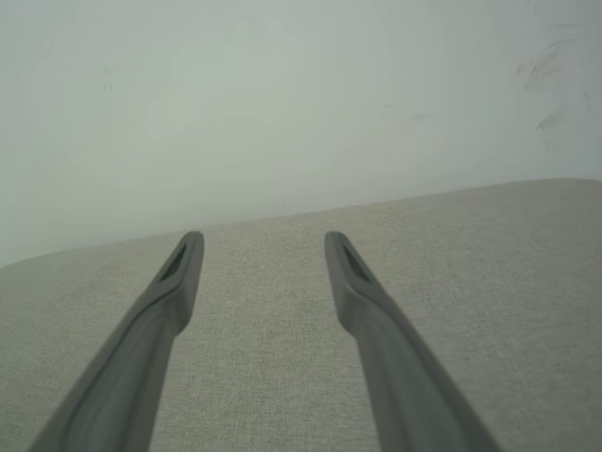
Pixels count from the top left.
Operator: please estimate depth for the point at [218, 44]
Answer in a sentence.
Robot: The depth is 19.6 inches.
Operator: The point at [256, 382] is how far from the camera? Answer in a sentence.
Robot: The point at [256, 382] sits about 9.6 inches away.
Operator: Camera-to-point at [467, 247] range? Tell me briefly.
Robot: Close to 13.5 inches.
